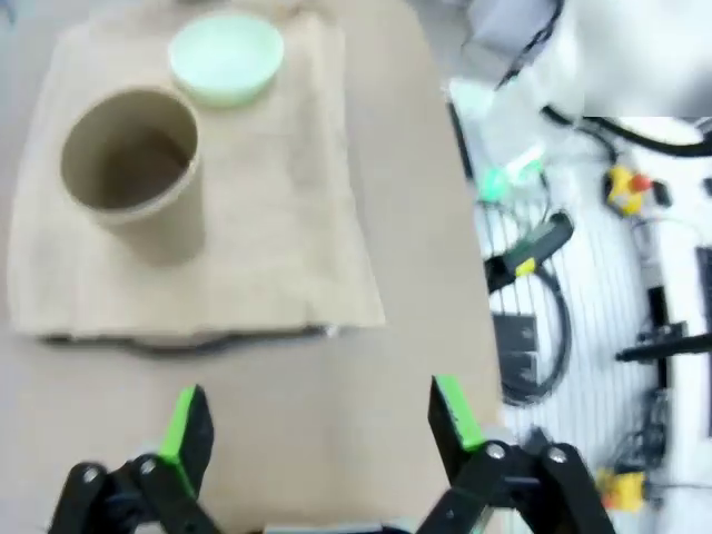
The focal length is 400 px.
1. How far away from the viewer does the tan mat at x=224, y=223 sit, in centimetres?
36.0 cm
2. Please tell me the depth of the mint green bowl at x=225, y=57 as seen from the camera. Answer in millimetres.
359 mm
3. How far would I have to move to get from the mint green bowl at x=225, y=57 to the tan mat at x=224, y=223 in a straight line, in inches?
6.9 in
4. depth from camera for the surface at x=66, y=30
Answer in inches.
14.4 in
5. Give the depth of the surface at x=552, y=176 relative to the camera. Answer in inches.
24.7 in
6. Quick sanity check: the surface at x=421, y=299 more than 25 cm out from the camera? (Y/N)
Y
